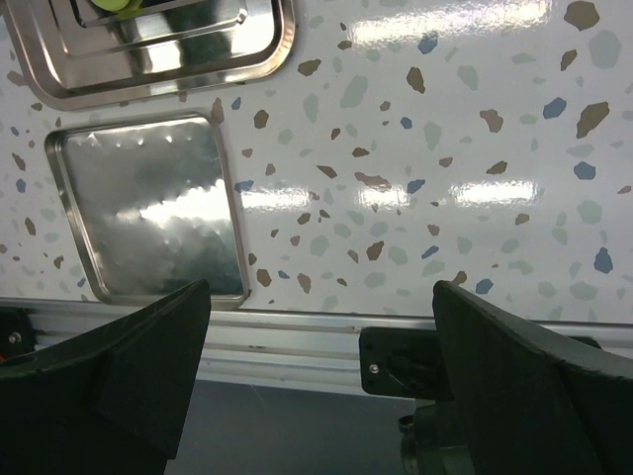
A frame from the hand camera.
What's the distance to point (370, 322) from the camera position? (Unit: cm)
36.3 centimeters
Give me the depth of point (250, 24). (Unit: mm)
298 millimeters
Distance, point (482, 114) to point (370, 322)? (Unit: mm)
199 millimeters
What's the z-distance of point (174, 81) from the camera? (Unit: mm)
320 millimeters
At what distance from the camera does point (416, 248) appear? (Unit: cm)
32.9 centimeters
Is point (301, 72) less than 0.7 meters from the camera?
Yes
